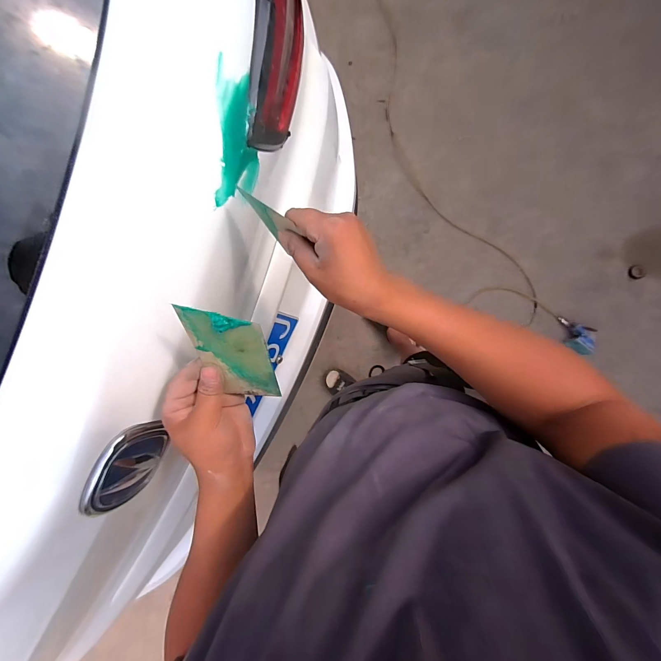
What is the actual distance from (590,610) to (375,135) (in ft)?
5.092

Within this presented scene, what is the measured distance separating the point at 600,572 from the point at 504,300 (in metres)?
1.427

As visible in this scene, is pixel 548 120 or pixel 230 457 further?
pixel 548 120

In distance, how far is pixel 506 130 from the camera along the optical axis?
1.286 m

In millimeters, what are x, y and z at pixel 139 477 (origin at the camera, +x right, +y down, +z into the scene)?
(-230, 178, 389)

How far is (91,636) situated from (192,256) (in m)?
0.738

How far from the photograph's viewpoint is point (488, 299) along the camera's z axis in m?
1.460

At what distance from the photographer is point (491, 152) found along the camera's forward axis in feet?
4.351

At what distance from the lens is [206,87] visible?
32.5 centimetres

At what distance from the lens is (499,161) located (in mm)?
1321

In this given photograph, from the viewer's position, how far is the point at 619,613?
0.161m

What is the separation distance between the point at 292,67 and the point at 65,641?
0.948 m

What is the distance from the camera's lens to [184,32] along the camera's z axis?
30.9cm

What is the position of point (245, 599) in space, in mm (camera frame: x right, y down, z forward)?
(-63, 199, 238)

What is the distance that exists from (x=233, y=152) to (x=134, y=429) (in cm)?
32.8

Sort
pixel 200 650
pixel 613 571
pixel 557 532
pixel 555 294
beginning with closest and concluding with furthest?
pixel 613 571
pixel 557 532
pixel 200 650
pixel 555 294

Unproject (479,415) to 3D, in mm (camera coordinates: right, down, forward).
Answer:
(168, 96, 363)

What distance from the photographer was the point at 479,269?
4.770 ft

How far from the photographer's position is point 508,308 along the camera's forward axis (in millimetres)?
1424

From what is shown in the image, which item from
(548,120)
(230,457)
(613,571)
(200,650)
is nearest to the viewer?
(613,571)

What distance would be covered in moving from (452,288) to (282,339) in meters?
1.023

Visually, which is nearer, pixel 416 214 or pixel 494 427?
pixel 494 427

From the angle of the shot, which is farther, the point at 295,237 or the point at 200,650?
the point at 295,237
